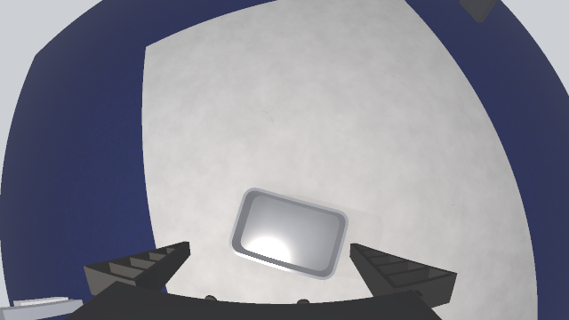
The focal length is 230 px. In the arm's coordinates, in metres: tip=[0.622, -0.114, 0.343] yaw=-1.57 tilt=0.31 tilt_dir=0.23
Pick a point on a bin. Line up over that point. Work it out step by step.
Bin: at (289, 234)
Going straight down, the gripper lands at: (290, 237)
Error right in the image ~ -0.001 m
Error up in the image ~ 0.006 m
Image right, in the arm's axes = (cos(yaw), sin(yaw)) = (cos(-1.57), sin(-1.57)) = (0.001, -1.000)
Image up, in the arm's axes = (-sin(yaw), cos(yaw)) = (1.000, 0.001)
Move = error right * image right + error up * image up = -0.001 * (0.001, -1.000) + 0.006 * (1.000, 0.001) = (0.006, 0.001) m
Goal = tip + move = (0.622, -0.114) + (0.006, 0.001) = (0.628, -0.113) m
Distance to move = sqrt(0.006**2 + 0.001**2) = 0.006 m
Lined up to begin with (within 0.02 m)? 0.006 < 0.02, so yes
